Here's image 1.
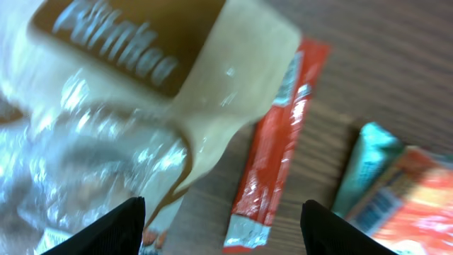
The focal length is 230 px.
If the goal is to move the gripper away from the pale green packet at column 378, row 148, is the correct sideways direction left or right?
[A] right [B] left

[B] left

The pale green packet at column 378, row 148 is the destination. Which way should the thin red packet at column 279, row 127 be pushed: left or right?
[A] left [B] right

[B] right

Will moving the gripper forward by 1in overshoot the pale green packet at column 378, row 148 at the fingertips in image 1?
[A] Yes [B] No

[B] No

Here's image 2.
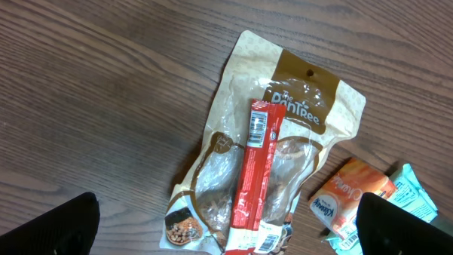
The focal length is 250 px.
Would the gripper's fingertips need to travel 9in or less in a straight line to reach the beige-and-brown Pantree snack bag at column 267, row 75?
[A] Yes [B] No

[A] Yes

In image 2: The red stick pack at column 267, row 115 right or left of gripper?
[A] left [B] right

[B] right

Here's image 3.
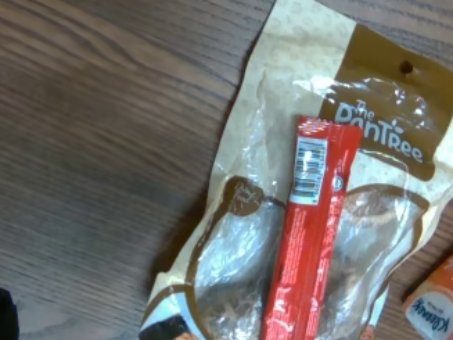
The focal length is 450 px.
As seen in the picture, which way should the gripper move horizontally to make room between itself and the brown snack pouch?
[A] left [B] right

[A] left

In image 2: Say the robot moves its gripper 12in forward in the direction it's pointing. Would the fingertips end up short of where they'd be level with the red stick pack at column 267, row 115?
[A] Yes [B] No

[B] No

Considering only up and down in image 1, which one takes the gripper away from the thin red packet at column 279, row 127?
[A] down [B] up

[A] down

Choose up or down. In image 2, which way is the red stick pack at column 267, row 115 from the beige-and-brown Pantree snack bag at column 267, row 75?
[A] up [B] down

[B] down

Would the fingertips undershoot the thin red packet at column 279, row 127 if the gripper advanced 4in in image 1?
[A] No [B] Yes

[A] No

